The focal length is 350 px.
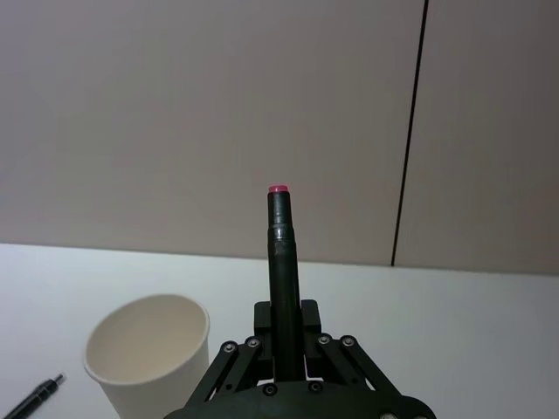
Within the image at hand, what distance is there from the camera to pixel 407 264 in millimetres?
494

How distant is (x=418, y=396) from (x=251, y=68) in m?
0.389

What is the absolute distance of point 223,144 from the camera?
448 mm

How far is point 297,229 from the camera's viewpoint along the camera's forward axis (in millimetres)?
494

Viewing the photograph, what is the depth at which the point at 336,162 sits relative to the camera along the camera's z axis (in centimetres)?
43.9

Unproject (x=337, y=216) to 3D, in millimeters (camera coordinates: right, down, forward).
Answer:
(82, 10, 475)

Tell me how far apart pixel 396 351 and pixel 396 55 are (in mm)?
323

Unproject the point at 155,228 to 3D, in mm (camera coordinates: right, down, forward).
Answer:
(-187, 28, 528)

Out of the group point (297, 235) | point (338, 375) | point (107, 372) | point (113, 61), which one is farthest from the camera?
point (297, 235)

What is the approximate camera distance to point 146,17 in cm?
38.8

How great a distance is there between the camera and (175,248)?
0.540 meters

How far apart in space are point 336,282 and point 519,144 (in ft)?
0.910

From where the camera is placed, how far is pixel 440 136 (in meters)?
0.405

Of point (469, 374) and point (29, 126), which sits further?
point (29, 126)

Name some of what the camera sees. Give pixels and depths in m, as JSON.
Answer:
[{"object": "pen", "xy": [281, 253], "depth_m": 0.173}, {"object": "cup", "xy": [148, 349], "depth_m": 0.289}]

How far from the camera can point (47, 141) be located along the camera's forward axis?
0.482 metres

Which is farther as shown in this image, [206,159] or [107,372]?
[206,159]

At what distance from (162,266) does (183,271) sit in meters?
0.036
